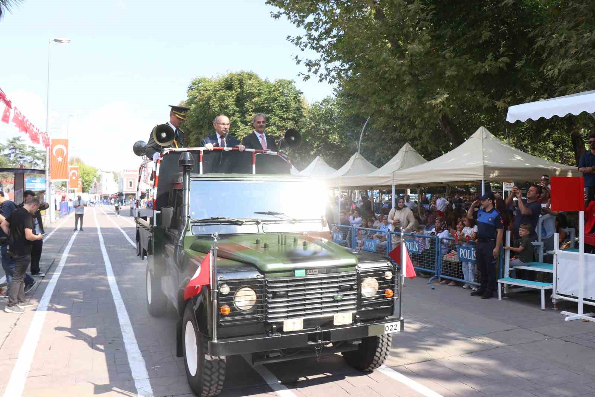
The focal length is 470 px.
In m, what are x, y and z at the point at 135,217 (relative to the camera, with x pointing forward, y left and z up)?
(9.58, 3.27, -0.39)

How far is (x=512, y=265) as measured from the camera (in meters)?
8.51

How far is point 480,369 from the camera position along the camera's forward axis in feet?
16.7

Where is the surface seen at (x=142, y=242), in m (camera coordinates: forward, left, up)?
(8.41, 2.75, -0.78)

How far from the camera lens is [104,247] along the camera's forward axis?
58.2 ft

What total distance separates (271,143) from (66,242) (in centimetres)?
1546

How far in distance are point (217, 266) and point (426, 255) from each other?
24.6 ft

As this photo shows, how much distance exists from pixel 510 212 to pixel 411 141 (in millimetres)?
13879

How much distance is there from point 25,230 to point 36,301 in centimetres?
153

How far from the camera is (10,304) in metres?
7.88

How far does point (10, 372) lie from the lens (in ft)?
16.5

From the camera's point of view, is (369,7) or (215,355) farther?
(369,7)

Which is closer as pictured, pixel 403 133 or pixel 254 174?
pixel 254 174

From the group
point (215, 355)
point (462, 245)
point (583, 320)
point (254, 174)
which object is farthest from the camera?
point (462, 245)

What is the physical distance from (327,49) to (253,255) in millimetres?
13988

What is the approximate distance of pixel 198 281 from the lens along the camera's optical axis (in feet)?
12.8

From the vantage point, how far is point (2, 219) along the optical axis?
8.39 meters

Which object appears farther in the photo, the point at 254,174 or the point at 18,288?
the point at 18,288

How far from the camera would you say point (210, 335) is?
3.95 metres

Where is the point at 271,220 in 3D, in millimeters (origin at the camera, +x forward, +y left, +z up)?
(5434, 300, -249)

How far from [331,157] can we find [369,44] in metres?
28.5

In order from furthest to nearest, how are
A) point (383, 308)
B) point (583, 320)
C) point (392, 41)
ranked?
point (392, 41) > point (583, 320) > point (383, 308)

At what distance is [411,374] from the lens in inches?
195
